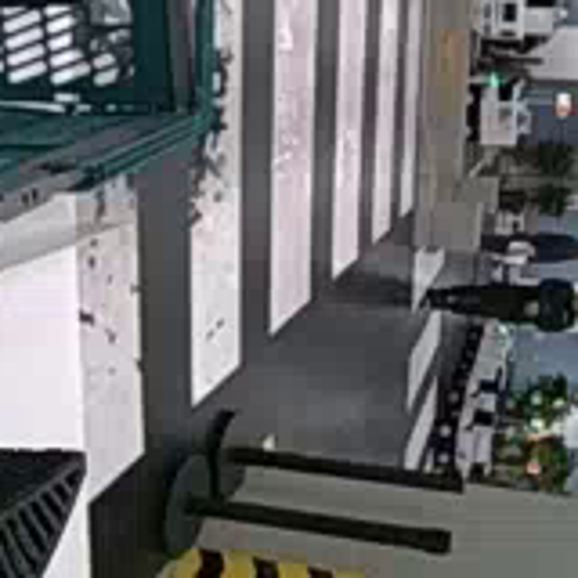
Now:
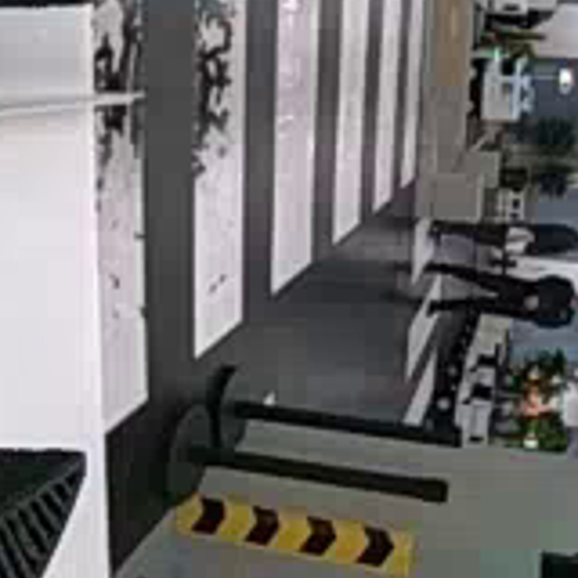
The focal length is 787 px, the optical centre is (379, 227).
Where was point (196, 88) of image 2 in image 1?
[192, 136]
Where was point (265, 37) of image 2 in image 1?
[261, 80]
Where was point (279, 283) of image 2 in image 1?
[278, 323]
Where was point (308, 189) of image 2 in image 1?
[306, 227]
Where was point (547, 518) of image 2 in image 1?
[550, 572]
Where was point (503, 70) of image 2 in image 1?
[501, 95]
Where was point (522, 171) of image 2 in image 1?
[520, 193]
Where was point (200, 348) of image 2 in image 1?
[198, 395]
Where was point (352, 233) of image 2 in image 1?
[351, 266]
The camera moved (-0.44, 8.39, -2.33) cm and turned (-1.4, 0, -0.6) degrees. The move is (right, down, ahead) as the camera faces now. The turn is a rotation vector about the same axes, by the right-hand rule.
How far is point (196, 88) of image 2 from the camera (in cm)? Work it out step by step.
Match in image 1: (192, 136)
Lens distortion: small
Without the rotation = (192, 136) rotated by (1.4, 0, 0.6) degrees = (192, 114)
Disparity in y = 114 − 88 = 26 px
Pixels from centre = 114 − 227 = -113 px
Depth = (focal length × move down − pixels from centre × move ahead) / disparity = (787 × 8.39 − (-113) × (-2.33)) / 26 = (6602.93 − 263.29) / 26 = 6339.64 / 26 = 243.8 cm
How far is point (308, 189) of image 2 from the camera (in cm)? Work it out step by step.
Match in image 1: (306, 227)
Lens distortion: small
Without the rotation = (306, 227) rotated by (1.4, 0, 0.6) degrees = (306, 207)
Disparity in y = 207 − 189 = 18 px
Pixels from centre = 207 − 227 = -20 px
Depth = (focal length × move down − pixels from centre × move ahead) / disparity = (787 × 8.39 − (-20) × (-2.33)) / 18 = (6602.93 − 46.6) / 18 = 6556.33 / 18 = 364.2 cm
